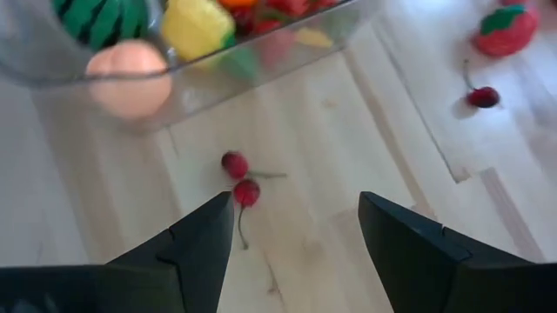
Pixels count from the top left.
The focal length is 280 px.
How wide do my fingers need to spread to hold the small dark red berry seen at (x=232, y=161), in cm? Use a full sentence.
A grasp on the small dark red berry seen at (x=232, y=161) requires a jaw opening of about 2.3 cm.
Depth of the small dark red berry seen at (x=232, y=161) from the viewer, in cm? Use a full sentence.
In camera coordinates, the small dark red berry seen at (x=232, y=161) has a depth of 20.9 cm.
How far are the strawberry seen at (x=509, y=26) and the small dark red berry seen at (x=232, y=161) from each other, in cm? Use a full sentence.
The real-world distance between the strawberry seen at (x=509, y=26) and the small dark red berry seen at (x=232, y=161) is approximately 26.7 cm.
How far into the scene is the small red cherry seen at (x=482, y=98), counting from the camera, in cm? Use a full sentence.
The z-distance from the camera to the small red cherry seen at (x=482, y=98) is 25.3 cm.
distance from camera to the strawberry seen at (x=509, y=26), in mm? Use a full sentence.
The camera is separated from the strawberry seen at (x=509, y=26) by 246 mm.
